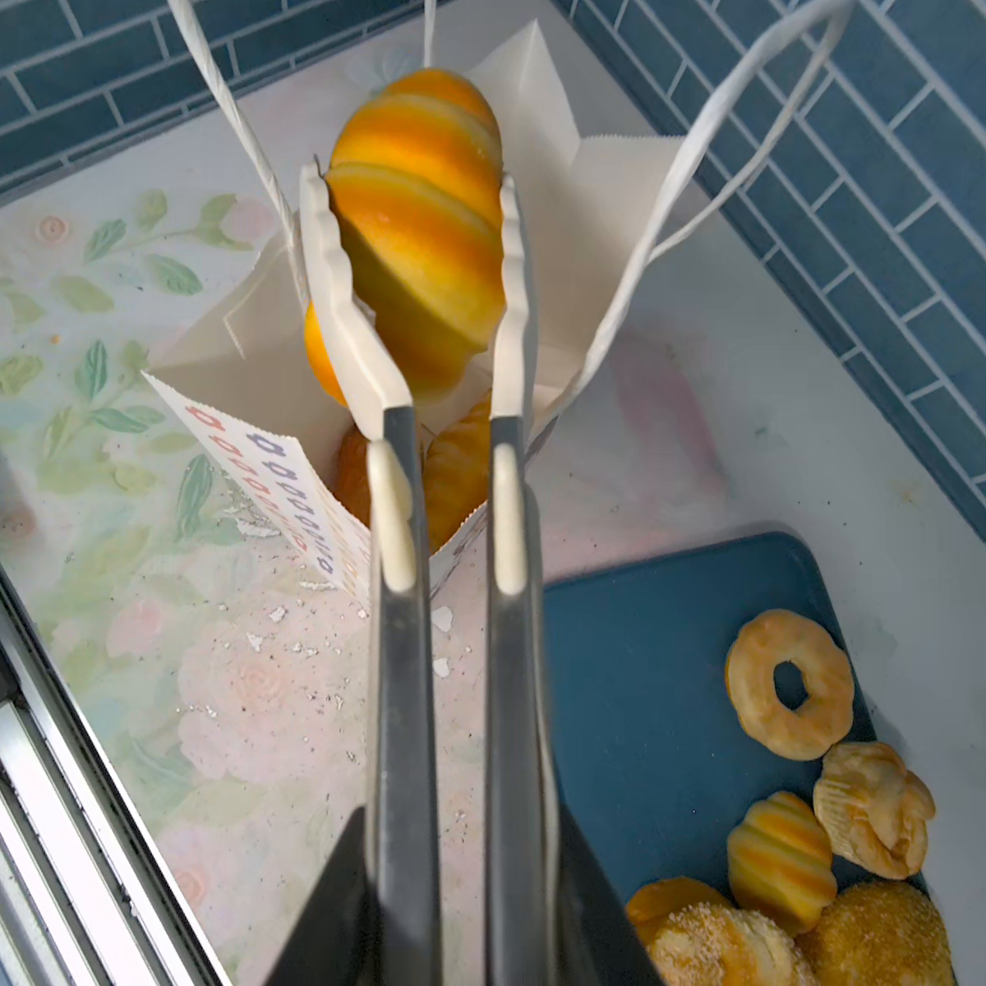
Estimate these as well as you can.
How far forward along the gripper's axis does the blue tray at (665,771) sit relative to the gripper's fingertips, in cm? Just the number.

24.1

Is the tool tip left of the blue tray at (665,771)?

Yep

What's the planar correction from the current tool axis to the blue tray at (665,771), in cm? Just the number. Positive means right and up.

[17.0, -27.5]

